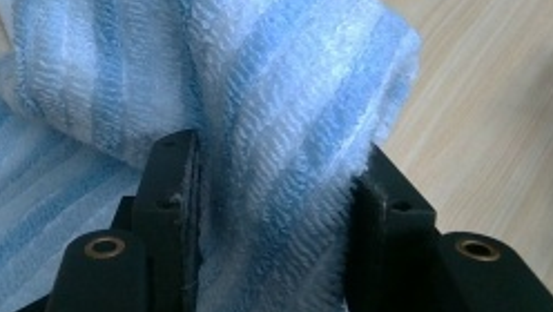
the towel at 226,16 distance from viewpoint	3.5 inches.
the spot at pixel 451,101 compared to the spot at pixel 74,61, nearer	The spot at pixel 74,61.
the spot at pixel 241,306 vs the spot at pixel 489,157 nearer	The spot at pixel 241,306.
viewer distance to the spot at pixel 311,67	3.5 inches.
